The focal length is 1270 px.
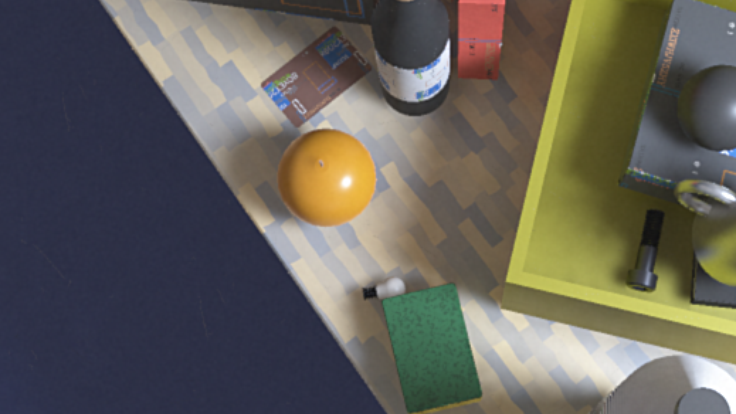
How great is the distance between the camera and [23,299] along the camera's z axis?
1893 millimetres

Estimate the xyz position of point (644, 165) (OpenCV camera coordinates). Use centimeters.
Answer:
(21.8, -3.3, 100.4)

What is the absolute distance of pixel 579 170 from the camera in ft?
3.55

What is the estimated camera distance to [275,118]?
3.656ft

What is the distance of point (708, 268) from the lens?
3.217ft

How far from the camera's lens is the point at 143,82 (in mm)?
1965

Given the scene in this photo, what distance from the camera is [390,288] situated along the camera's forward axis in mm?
1049

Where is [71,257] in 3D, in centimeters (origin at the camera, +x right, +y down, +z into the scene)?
(-44.5, 7.6, 190.4)

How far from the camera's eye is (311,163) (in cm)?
102.3

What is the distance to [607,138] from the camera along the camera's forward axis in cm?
108.6

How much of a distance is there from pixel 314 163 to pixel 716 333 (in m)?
0.34

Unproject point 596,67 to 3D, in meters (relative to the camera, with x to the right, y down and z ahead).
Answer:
(0.197, -0.121, 1.103)

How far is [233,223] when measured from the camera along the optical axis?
1900 mm
